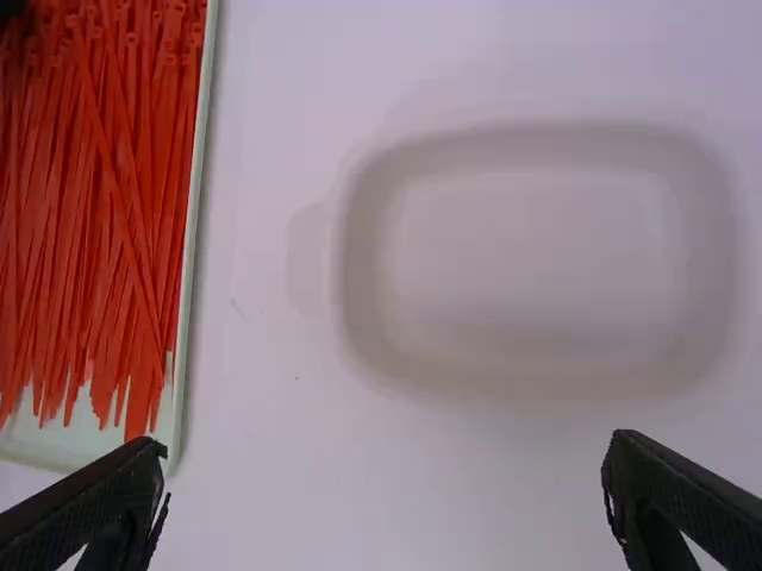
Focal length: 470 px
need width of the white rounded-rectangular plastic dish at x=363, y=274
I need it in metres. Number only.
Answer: 0.188
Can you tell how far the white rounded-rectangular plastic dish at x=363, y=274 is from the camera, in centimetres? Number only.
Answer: 26.5
